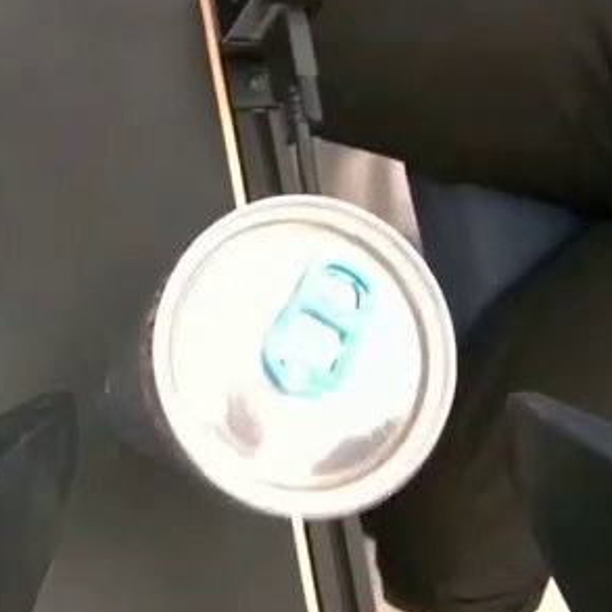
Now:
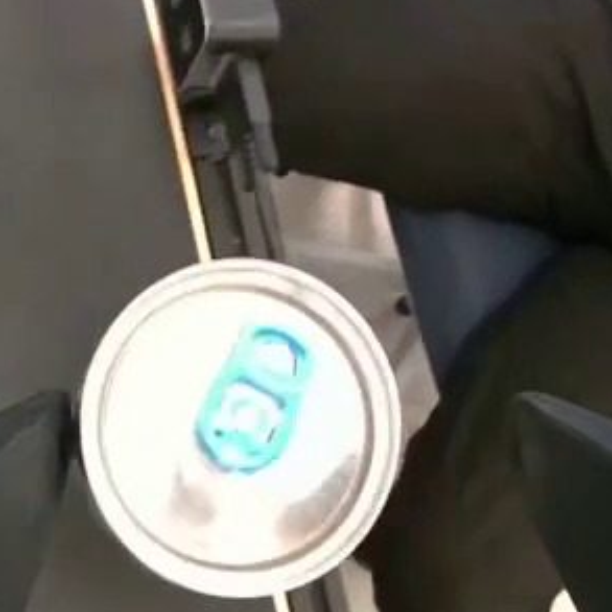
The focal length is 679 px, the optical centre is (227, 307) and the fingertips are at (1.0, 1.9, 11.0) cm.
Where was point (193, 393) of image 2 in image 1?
[260, 320]
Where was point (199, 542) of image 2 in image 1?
[253, 461]
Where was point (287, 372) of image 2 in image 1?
[350, 307]
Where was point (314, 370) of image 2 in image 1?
[375, 307]
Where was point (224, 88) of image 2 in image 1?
[270, 40]
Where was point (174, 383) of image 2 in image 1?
[241, 309]
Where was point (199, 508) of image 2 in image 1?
[254, 431]
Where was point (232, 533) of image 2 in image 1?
[286, 455]
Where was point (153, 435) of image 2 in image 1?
[220, 357]
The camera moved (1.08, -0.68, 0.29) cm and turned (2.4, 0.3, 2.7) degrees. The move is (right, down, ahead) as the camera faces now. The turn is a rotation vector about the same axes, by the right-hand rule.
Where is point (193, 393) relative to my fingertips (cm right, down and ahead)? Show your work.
Match in image 1: (260, 320)
Lens distortion: small
Without the rotation = (260, 320) rotated by (-2.4, -0.3, -2.7) degrees = (258, 347)
Parallax in x = 258 - 193 = 65 px
Pixels from centre = 258 - 227 = 31 px
Depth = (focal length × move right - pixels from centre × move ahead) / parallax = (679 × 1.08 - 31 × 0.29) / 65 = (733.32 - 8.99) / 65 = 724.33 / 65 = 11.1 cm
Right of the camera = (x - centre x) × depth / focal length = (193 - 227) × 11.1 / 679 = -0.6 cm
Down from the camera = (y - centre y) × depth / focal length = (393 - 307) × 11.1 / 679 = 1.4 cm
Offset = (right, down, depth) - fingertips = (-0.6, 1.4, 11.1) - (1.0, 1.9, 11.0) = (-1.6, -0.5, 0.1) cm
Between the fingers? yes
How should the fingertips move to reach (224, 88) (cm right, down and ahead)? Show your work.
Match in image 1: (270, 40)
Lens distortion: small
Without the rotation = (270, 40) rotated by (-2.4, -0.3, -2.7) degrees = (254, 71)
Parallax in x = 254 - 224 = 30 px
Pixels from centre = 254 - 227 = 27 px
Depth = (focal length × move right - pixels from centre × move ahead) / parallax = (679 × 1.08 - 27 × 0.29) / 30 = (733.32 - 7.83) / 30 = 725.49 / 30 = 24.2 cm
Right of the camera = (x - centre x) × depth / focal length = (224 - 227) × 24.2 / 679 = -0.1 cm
Down from the camera = (y - centre y) × depth / focal length = (88 - 307) × 24.2 / 679 = -7.8 cm
Offset = (right, down, depth) - fingertips = (-0.1, -7.8, 24.2) - (1.0, 1.9, 11.0) = (-1.1, -9.7, 13.2) cm
Between the fingers? no
